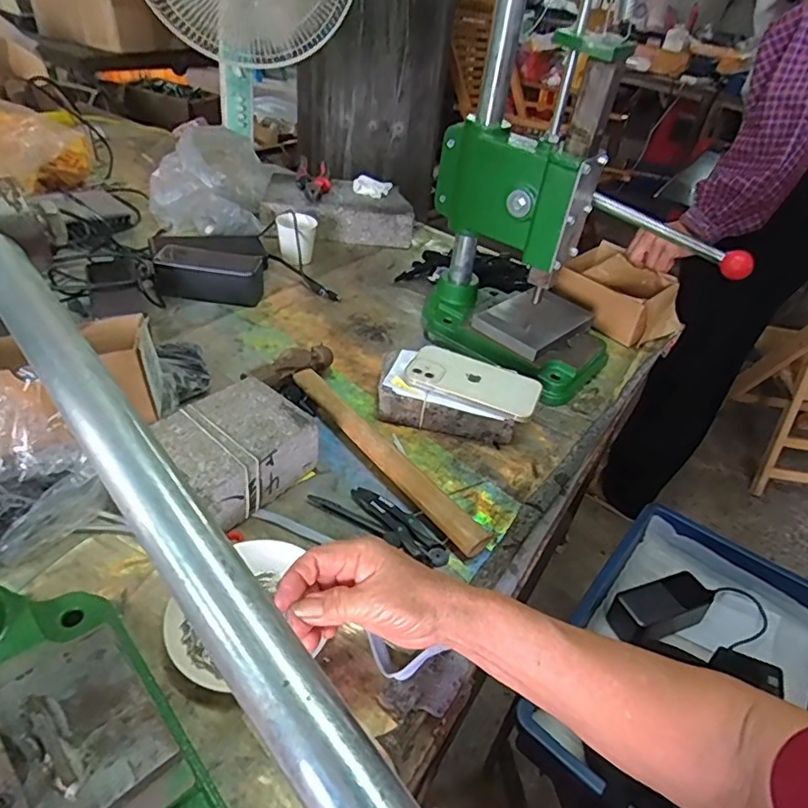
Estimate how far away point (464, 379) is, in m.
0.622
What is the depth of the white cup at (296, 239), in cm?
85.4
